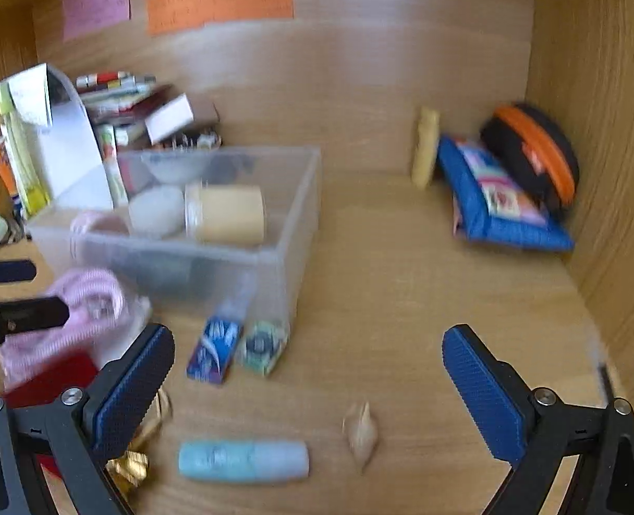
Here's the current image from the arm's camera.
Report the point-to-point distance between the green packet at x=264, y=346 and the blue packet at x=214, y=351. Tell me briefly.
It's about 4 centimeters.
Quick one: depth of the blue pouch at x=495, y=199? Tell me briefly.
26 centimeters from the camera.
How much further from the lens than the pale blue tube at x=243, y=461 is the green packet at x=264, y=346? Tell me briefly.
My estimate is 6 centimeters.
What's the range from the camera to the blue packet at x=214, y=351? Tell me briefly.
Roughly 21 centimeters from the viewpoint.
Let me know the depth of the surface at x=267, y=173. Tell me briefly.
Around 32 centimeters.
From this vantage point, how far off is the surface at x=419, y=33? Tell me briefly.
Maybe 31 centimeters.
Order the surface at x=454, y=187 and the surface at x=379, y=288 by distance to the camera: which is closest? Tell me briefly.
The surface at x=379, y=288 is nearer.
